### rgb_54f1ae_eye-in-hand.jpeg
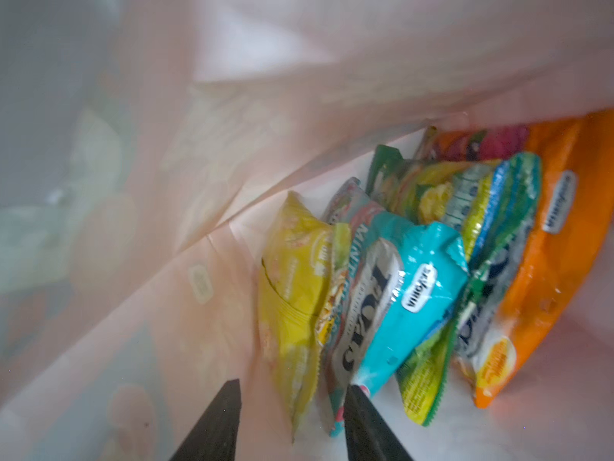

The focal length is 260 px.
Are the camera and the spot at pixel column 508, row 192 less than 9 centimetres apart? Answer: no
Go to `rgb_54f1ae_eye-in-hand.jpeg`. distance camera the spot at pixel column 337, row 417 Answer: 16.3 centimetres
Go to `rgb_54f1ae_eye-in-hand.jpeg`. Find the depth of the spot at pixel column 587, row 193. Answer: 11.3 centimetres
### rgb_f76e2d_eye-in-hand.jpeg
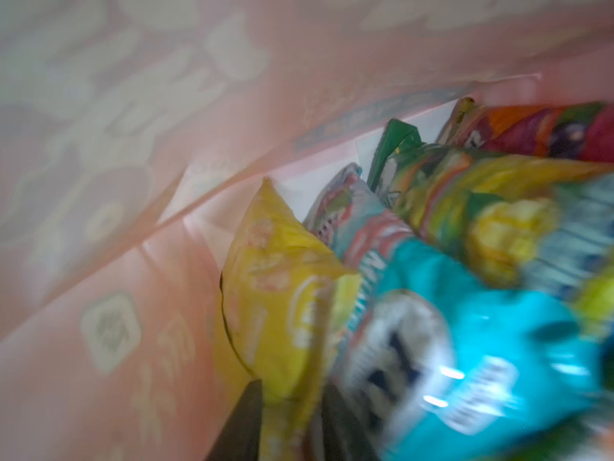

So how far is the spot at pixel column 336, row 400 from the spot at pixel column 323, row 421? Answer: 0.7 centimetres
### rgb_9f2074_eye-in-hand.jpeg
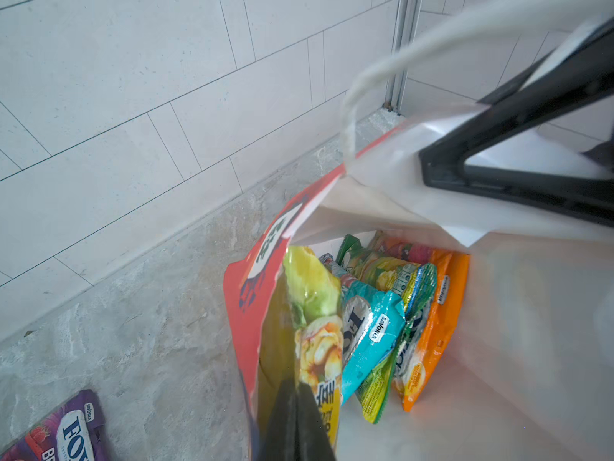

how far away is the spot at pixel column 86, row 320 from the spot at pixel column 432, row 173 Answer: 53.0 centimetres
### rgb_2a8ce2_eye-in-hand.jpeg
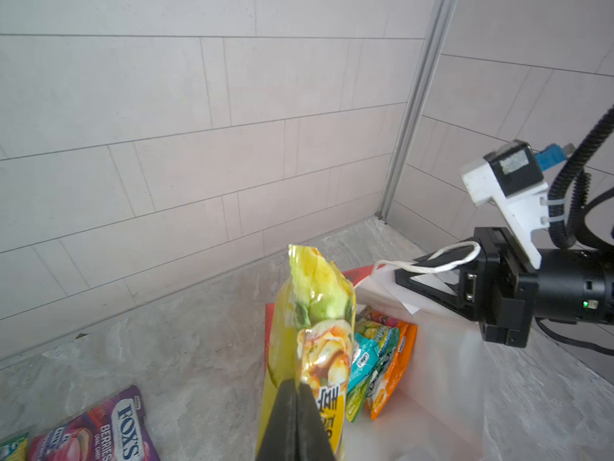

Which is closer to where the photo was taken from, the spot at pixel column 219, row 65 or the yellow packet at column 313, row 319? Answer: the yellow packet at column 313, row 319
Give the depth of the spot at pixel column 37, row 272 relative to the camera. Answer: 42.8 centimetres
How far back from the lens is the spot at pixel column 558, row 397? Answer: 48.9 centimetres
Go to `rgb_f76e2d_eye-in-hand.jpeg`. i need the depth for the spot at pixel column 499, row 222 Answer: 10.9 centimetres
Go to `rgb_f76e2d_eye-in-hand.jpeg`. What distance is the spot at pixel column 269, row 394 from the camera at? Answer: 8.0 centimetres
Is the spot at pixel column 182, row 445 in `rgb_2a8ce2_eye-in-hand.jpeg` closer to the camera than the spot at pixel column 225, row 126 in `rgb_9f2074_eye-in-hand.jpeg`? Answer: yes
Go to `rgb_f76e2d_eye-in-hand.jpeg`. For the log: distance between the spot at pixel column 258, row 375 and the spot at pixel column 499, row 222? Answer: 10.9 centimetres
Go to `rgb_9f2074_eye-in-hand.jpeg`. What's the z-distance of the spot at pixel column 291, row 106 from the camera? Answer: 55.0 centimetres
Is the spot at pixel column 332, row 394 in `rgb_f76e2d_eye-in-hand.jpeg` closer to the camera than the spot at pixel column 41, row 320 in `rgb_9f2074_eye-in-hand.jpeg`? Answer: yes
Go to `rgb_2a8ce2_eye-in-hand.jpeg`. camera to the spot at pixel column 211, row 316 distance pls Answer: 55.1 centimetres
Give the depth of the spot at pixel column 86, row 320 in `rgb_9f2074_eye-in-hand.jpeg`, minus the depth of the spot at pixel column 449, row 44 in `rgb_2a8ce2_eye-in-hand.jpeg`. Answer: -27.2 centimetres
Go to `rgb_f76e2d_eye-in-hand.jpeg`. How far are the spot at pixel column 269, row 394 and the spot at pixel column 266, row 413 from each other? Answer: 0.6 centimetres
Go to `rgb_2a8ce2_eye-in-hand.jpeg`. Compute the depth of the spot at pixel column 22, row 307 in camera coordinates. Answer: 43.7 centimetres
